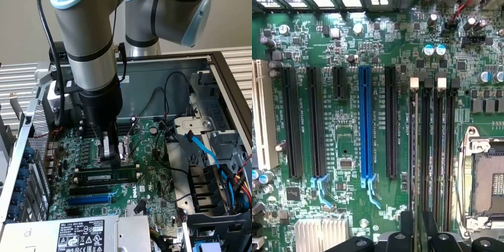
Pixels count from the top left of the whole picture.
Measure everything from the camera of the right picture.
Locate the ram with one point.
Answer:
(418, 176)

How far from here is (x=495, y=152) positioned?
0.190 m

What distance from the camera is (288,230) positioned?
0.708 ft

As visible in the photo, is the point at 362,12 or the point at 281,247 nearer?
the point at 362,12

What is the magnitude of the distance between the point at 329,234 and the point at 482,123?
0.163m

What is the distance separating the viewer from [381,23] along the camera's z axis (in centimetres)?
18.7

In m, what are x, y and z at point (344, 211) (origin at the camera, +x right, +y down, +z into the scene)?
(-0.030, 0.076, 0.209)

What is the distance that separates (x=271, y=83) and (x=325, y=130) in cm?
5.7

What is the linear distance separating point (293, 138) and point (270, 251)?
0.112m

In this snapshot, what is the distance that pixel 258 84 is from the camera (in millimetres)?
187

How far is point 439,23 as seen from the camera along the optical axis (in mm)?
183

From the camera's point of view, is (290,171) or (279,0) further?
(290,171)

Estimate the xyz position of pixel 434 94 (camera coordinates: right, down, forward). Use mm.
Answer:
(46, -26, 187)

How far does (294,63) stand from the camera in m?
0.197

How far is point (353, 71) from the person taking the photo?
0.194m

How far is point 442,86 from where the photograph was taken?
17.0cm

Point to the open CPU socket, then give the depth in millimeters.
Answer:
(502, 182), 193 millimeters

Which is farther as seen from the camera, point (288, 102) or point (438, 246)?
point (288, 102)

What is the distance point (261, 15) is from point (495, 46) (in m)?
0.189
